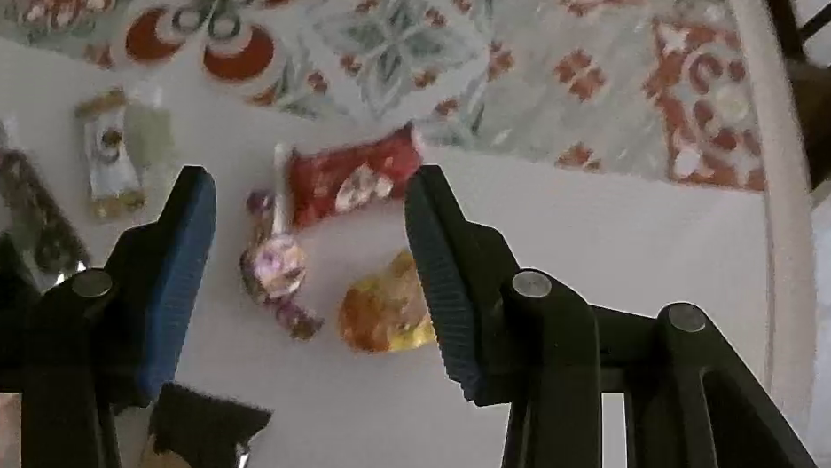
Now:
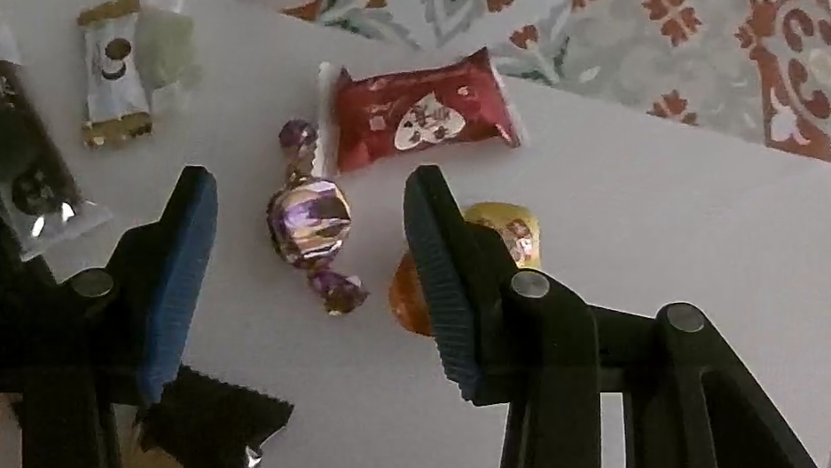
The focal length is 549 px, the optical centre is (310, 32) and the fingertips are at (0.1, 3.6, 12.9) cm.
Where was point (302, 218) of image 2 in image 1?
[268, 266]
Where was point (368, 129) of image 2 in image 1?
[314, 195]
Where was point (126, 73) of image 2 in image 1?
[120, 157]
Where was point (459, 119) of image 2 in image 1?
[388, 183]
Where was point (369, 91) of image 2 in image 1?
[314, 165]
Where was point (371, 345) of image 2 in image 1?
[329, 363]
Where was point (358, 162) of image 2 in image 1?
[309, 221]
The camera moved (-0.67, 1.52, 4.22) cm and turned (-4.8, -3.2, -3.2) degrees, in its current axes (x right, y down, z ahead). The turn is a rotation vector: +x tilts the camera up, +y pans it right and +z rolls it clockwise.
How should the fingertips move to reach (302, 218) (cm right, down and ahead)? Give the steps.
Same point in image 1: (268, 266)
Lens distortion: too large to triangulate
Depth ≈ 13.8 cm
Right of the camera ≈ -0.2 cm
Down from the camera ≈ 4.9 cm
Offset = (right, down, depth) − fingertips = (-0.2, 4.9, 13.8) − (0.1, 3.6, 12.9) = (-0.3, 1.3, 0.9) cm
Would closing now pinch that exact spot? maybe
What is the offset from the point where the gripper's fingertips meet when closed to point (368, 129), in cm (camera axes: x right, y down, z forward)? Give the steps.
Same point in image 1: (314, 195)
Lens distortion: small
With the camera's turn undone = (314, 195) rotated by (4.8, 3.2, 3.2) degrees = (337, 147)
Parallax in x = 337 − 368 = -31 px
Pixels from centre = 337 − 310 = 27 px
Depth = (focal length × move right − pixels from centre × move ahead) ÷ parallax = (549 × (-0.67) − 27 × 4.22) ÷ (-31) = (-367.83 − 113.94) ÷ (-31) = -481.77 ÷ (-31) = 15.5 cm
Right of the camera = (x − centre x) × depth ÷ focal length = (368 − 310) × 15.5 ÷ 549 = 1.6 cm
Down from the camera = (y − centre y) × depth ÷ focal length = (129 − 32) × 15.5 ÷ 549 = 2.7 cm
Offset = (right, down, depth) − fingertips = (1.6, 2.7, 15.5) − (0.1, 3.6, 12.9) = (1.5, -0.9, 2.6) cm
Would closing now pinch that exact spot? no
